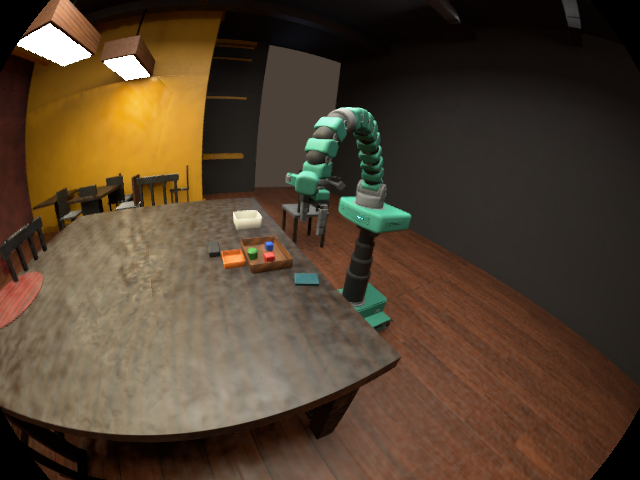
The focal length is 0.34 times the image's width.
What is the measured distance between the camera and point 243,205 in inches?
58.53

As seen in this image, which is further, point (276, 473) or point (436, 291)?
point (436, 291)

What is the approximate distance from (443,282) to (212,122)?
5338 mm

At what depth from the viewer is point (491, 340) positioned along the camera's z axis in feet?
4.493

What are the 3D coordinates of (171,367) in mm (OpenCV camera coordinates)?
(-332, 285, 348)

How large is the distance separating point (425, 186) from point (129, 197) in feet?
16.563

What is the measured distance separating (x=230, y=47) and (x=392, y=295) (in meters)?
5.874

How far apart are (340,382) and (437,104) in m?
4.077

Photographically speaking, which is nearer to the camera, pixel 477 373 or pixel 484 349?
pixel 477 373

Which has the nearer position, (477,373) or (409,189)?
(477,373)

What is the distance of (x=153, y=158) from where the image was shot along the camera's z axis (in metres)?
2.753

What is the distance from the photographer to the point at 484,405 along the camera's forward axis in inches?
32.67

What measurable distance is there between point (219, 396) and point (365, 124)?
0.934m

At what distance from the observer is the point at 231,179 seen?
484.5 cm

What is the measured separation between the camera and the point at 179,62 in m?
2.220

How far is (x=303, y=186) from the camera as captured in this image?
1.880ft

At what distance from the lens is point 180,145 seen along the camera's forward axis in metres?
2.919

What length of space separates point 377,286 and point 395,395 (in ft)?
3.849

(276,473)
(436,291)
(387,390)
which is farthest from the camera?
(436,291)

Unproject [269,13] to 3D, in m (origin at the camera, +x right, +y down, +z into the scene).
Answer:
(-0.825, -3.702, 2.094)

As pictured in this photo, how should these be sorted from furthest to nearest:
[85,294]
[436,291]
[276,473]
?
[436,291]
[276,473]
[85,294]

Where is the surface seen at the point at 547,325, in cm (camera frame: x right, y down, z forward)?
(271.8, 102.2, 141.7)

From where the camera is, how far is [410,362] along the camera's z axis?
4.077ft
